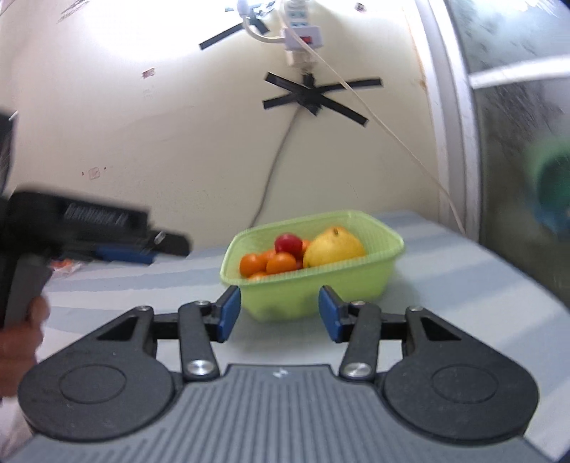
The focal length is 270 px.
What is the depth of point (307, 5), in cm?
34.6
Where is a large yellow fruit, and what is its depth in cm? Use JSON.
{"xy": [335, 248], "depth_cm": 23.5}
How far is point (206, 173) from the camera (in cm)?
48.5
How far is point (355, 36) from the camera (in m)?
0.396
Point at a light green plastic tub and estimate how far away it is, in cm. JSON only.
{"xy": [356, 285], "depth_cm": 21.6}
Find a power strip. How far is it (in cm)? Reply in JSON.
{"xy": [303, 36], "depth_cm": 34.8}
